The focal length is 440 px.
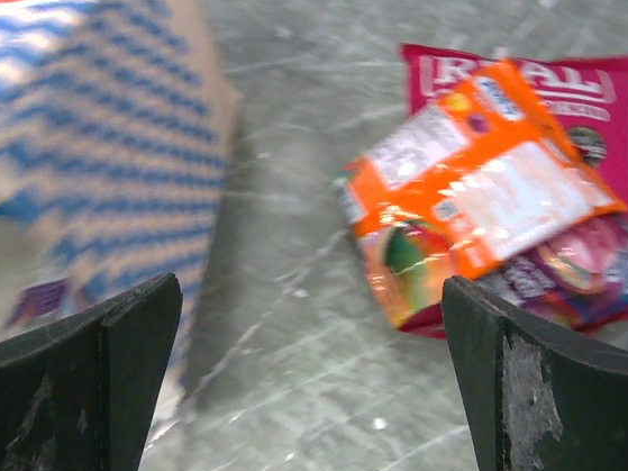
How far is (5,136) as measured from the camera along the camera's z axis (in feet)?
0.476

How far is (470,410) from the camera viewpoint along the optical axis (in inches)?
4.71

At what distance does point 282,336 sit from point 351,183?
5.11 inches

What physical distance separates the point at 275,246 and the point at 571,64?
274 millimetres

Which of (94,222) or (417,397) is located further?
(417,397)

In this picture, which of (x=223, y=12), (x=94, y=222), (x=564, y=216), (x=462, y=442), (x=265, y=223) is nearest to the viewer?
(x=94, y=222)

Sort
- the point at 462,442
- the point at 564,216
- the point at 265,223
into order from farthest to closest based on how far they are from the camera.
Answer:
the point at 265,223 → the point at 462,442 → the point at 564,216

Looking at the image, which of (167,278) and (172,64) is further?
(172,64)

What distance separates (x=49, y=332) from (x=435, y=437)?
11.15 inches

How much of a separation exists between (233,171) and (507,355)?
1.083 ft

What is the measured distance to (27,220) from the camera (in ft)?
0.502

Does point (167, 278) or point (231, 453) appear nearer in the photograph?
point (167, 278)

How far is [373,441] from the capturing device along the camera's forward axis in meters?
0.313

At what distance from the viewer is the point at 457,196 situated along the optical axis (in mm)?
276

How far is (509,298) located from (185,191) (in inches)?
8.29

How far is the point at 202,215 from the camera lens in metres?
0.301

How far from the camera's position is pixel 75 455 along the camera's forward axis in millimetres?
90

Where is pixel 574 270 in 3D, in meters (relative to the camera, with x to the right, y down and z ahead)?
(0.156, 0.021, 0.258)

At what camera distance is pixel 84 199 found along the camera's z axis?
0.592 ft

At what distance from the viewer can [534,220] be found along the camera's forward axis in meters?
0.259

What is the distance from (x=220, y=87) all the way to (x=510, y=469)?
12.75 inches

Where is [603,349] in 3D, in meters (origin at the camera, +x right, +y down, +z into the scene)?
(0.055, 0.021, 0.081)

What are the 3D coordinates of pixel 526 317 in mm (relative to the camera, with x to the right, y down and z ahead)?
(49, 19, 100)
